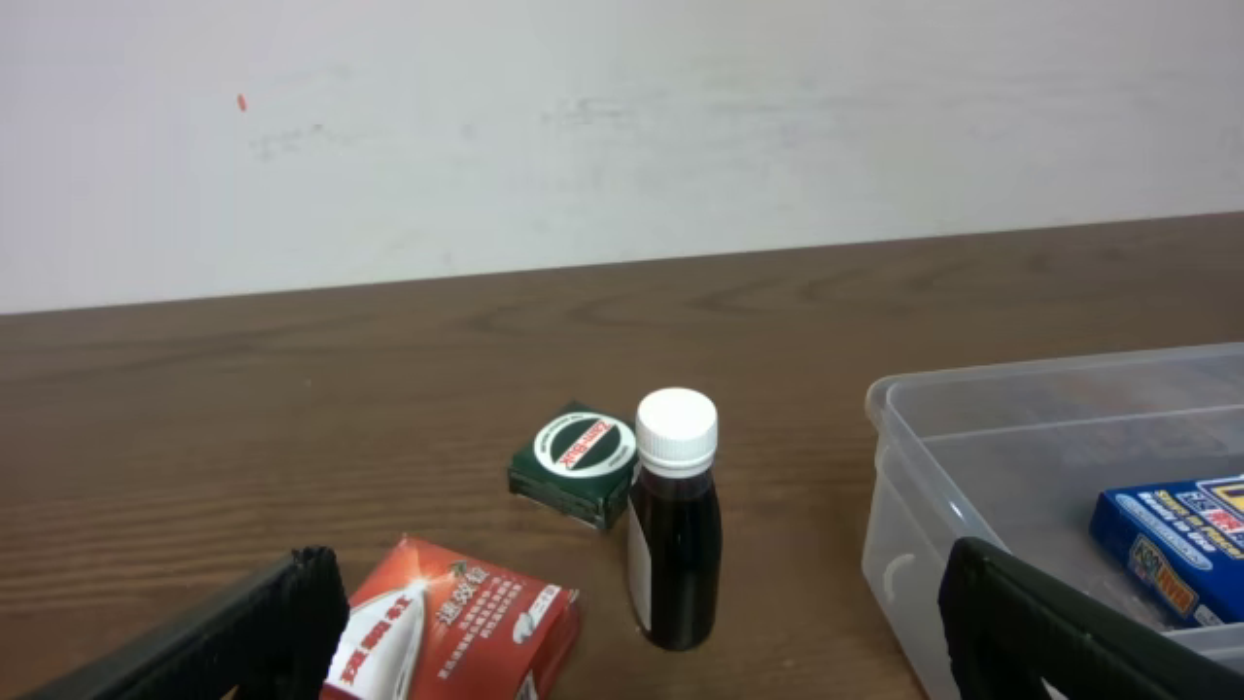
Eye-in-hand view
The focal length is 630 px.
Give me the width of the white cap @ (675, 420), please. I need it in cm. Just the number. 2.8
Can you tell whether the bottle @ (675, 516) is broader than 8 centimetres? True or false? false
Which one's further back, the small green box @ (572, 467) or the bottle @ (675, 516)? small green box
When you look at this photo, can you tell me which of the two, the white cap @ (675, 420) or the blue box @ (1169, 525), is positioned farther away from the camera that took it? blue box
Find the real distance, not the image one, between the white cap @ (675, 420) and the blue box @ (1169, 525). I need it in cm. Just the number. 22.7
